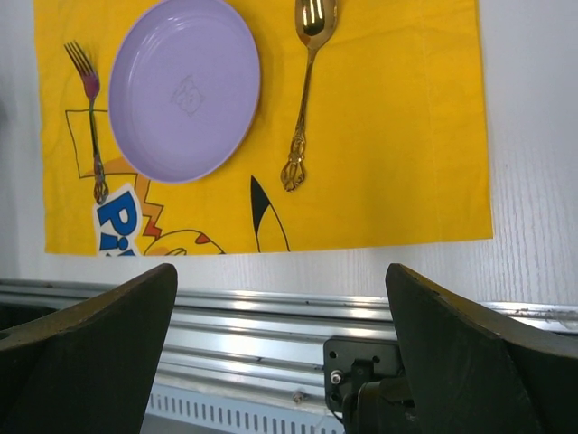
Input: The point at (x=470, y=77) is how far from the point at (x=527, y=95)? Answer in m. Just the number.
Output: 0.045
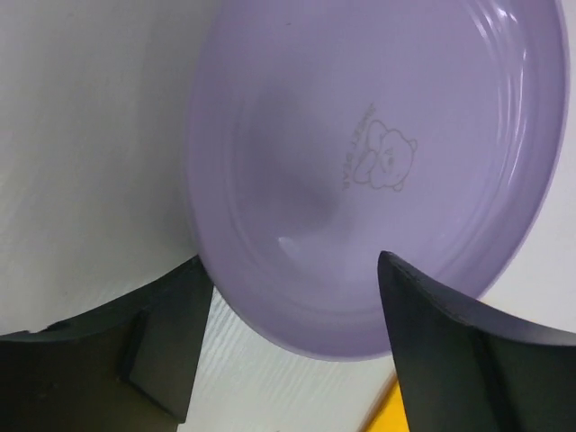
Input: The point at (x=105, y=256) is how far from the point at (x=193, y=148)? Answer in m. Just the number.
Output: 0.053
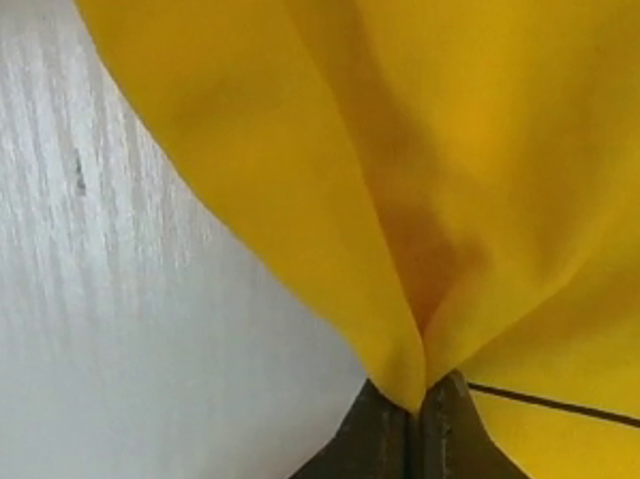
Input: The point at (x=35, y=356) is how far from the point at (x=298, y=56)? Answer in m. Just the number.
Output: 0.074
